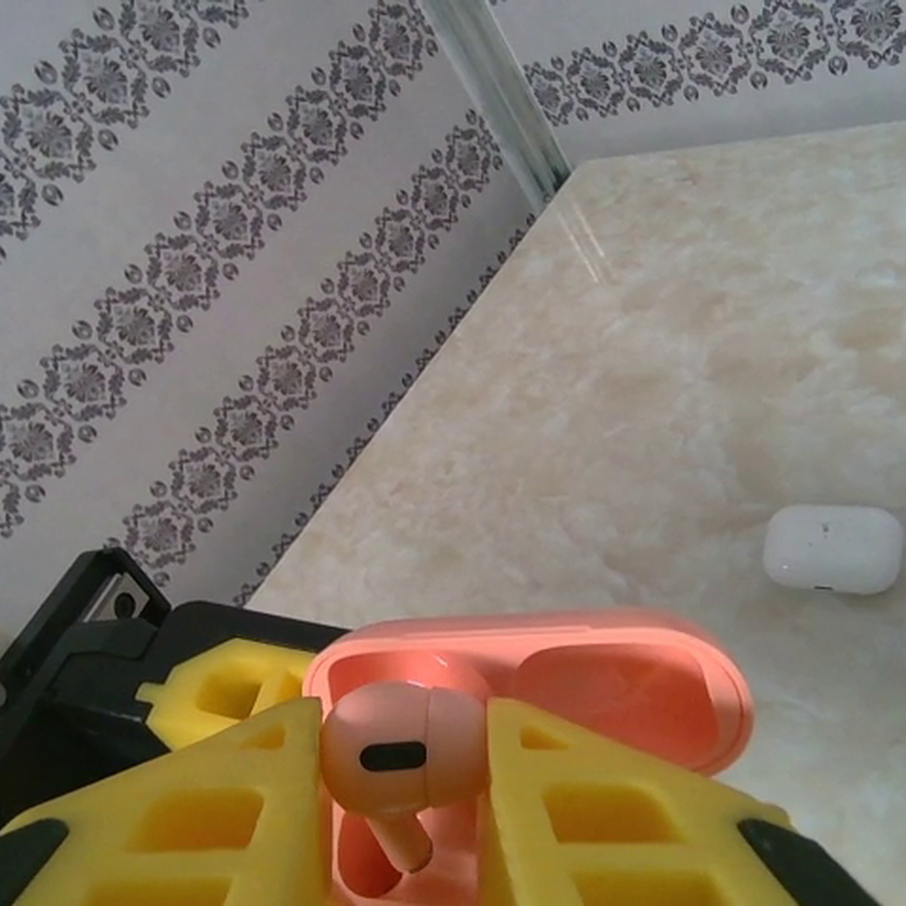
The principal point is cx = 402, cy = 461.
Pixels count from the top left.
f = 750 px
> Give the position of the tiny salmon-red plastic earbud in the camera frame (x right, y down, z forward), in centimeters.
(0.0, 3.2, 8.2)
